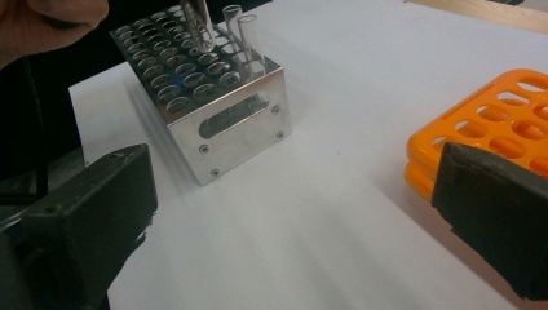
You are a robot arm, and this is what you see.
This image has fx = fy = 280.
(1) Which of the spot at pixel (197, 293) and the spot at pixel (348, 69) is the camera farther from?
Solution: spot at pixel (348, 69)
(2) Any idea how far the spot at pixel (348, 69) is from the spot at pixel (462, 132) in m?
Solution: 0.179
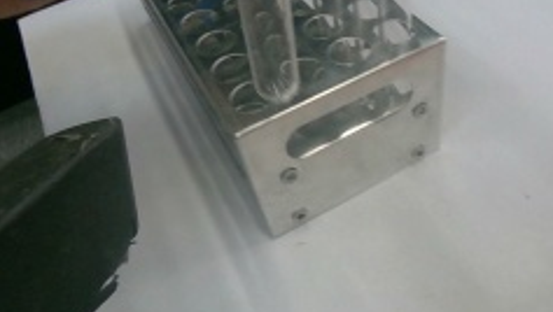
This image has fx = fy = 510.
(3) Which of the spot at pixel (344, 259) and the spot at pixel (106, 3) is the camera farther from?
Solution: spot at pixel (106, 3)
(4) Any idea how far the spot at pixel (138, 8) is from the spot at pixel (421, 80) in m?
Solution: 0.285
